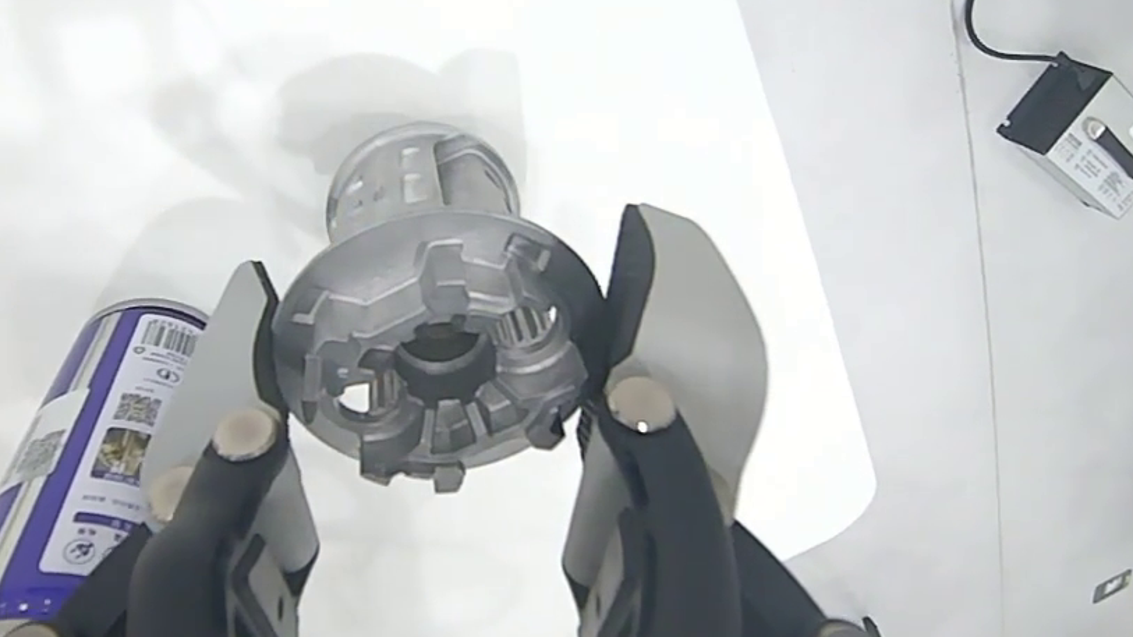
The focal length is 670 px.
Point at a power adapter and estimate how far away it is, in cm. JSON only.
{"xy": [1082, 124], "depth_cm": 88.8}
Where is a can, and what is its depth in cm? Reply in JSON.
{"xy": [67, 503], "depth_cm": 11.5}
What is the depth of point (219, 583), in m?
0.07
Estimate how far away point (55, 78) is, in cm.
14.3
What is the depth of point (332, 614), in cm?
26.2
